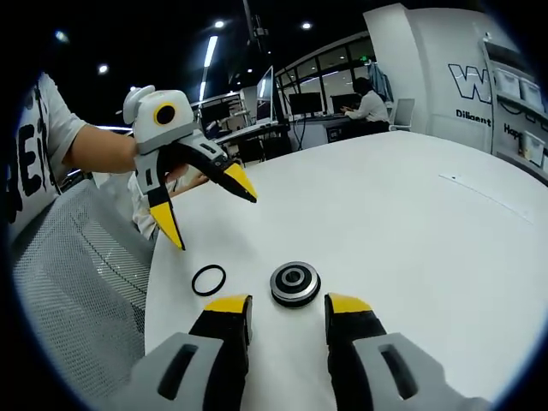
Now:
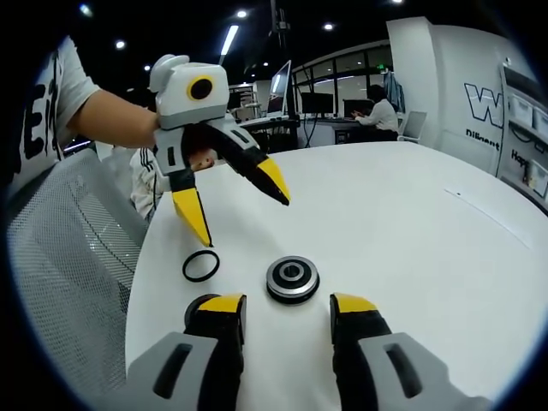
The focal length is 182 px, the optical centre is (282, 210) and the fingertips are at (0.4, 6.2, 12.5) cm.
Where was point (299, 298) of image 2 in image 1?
[302, 301]
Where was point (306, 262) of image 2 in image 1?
[305, 266]
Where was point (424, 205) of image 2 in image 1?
[418, 194]
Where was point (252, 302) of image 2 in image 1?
[258, 308]
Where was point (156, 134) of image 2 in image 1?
[136, 160]
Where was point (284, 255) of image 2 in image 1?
[285, 262]
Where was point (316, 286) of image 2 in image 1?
[317, 289]
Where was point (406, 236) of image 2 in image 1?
[402, 229]
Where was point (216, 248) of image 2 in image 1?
[220, 262]
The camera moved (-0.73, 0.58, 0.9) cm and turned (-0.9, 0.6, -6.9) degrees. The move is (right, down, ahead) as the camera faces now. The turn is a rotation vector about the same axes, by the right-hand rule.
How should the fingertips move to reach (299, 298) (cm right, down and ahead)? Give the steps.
Match in image 1: (302, 301)
Lens distortion: too large to triangulate
Estimated depth ≈ 12.5 cm
Right of the camera ≈ 1.3 cm
Down from the camera ≈ 6.6 cm
Offset = (right, down, depth) − fingertips = (1.3, 6.6, 12.5) − (0.4, 6.2, 12.5) = (0.9, 0.4, 0.0) cm
Between the fingers? yes
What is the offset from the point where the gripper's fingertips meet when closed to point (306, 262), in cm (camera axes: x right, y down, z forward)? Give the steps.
Match in image 1: (305, 266)
Lens distortion: small
With the camera's turn undone = (305, 266) rotated by (0.9, -0.6, 6.9) degrees = (296, 265)
Shift in x = 296 − 306 = -10 px
Pixels from centre = 296 − 282 = 14 px
Depth = (focal length × move right − pixels from centre × move ahead) / shift = (182 × (-0.73) − 14 × 0.9) / (-10) = (-132.86 − 12.6) / (-10) = -145.46 / (-10) = 14.5 cm
Right of the camera = (x − centre x) × depth / focal length = (306 − 282) × 14.5 / 182 = 1.9 cm
Down from the camera = (y − centre y) × depth / focal length = (262 − 210) × 14.5 / 182 = 4.1 cm
Offset = (right, down, depth) − fingertips = (1.9, 4.1, 14.5) − (0.4, 6.2, 12.5) = (1.5, -2.1, 2.0) cm
Between the fingers? no
